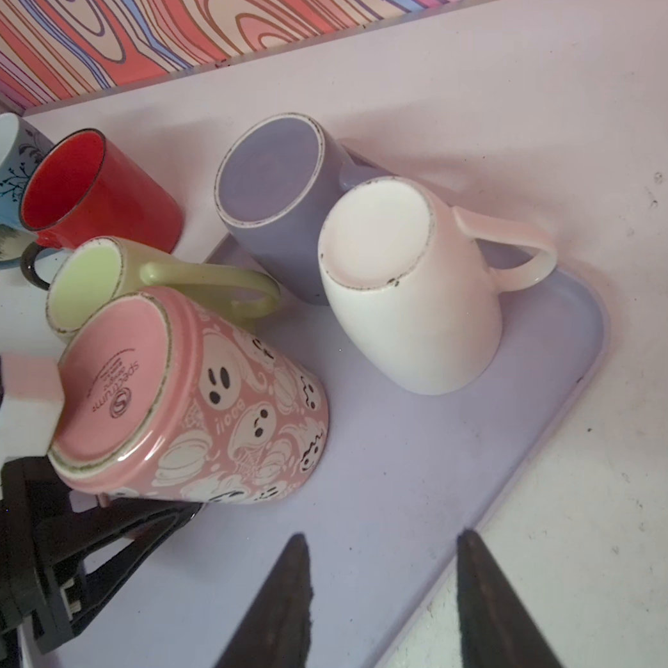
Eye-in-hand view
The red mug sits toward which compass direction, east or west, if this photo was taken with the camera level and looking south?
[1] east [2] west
[1] east
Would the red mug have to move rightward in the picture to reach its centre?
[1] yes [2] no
[1] yes
